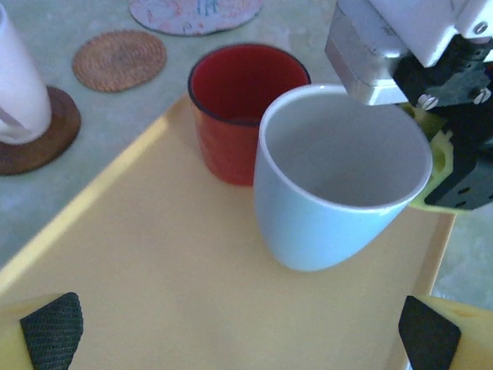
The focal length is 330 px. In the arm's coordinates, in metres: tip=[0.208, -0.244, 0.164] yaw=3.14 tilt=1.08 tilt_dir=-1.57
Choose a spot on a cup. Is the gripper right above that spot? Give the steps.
Cup: at (342, 164)
Spot straight below the gripper: (242, 353)
Gap right in the picture ≈ 0.065 m
Gap up in the picture ≈ 0.103 m
Picture right, in the arm's axes = (cos(yaw), sin(yaw)) = (cos(3.14), sin(3.14)) = (-1.000, 0.002)
Picture up, in the arm's axes = (-sin(yaw), cos(yaw)) = (-0.002, -1.000)
Move = gap right · picture right + gap up · picture up = 0.065 · (-1.000, 0.002) + 0.103 · (-0.002, -1.000) = (-0.065, -0.103) m
Goal = tip + move = (0.208, -0.244) + (-0.065, -0.103) = (0.143, -0.347) m
Distance to move = √((-0.065)² + (-0.103)²) = 0.122 m
Lined up (within 0.02 m)? 0.122 ≥ 0.02, so no
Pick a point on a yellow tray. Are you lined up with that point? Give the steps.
Yellow tray: at (191, 307)
Spot straight below the gripper: (242, 353)
Gap right in the picture ≈ -0.037 m
Gap up in the picture ≈ 0.029 m
Picture right, in the arm's axes = (cos(yaw), sin(yaw)) = (cos(3.14), sin(3.14)) = (-1.000, 0.002)
Picture up, in the arm's axes = (-sin(yaw), cos(yaw)) = (-0.002, -1.000)
Move = gap right · picture right + gap up · picture up = -0.037 · (-1.000, 0.002) + 0.029 · (-0.002, -1.000) = (0.037, -0.029) m
Goal = tip + move = (0.208, -0.244) + (0.037, -0.029) = (0.245, -0.273) m
Distance to move = √(0.037² + (-0.029)²) = 0.047 m
Lined up (within 0.02 m)? 0.047 ≥ 0.02, so no
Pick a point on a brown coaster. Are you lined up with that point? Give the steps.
Brown coaster: at (119, 60)
Spot straight below the gripper: (242, 353)
Gap right in the picture ≈ -0.143 m
Gap up in the picture ≈ 0.299 m
Picture right, in the arm's axes = (cos(yaw), sin(yaw)) = (cos(3.14), sin(3.14)) = (-1.000, 0.002)
Picture up, in the arm's axes = (-sin(yaw), cos(yaw)) = (-0.002, -1.000)
Move = gap right · picture right + gap up · picture up = -0.143 · (-1.000, 0.002) + 0.299 · (-0.002, -1.000) = (0.142, -0.299) m
Goal = tip + move = (0.208, -0.244) + (0.142, -0.299) = (0.350, -0.543) m
Distance to move = √(0.142² + (-0.299)²) = 0.331 m
Lined up (within 0.02 m)? 0.331 ≥ 0.02, so no
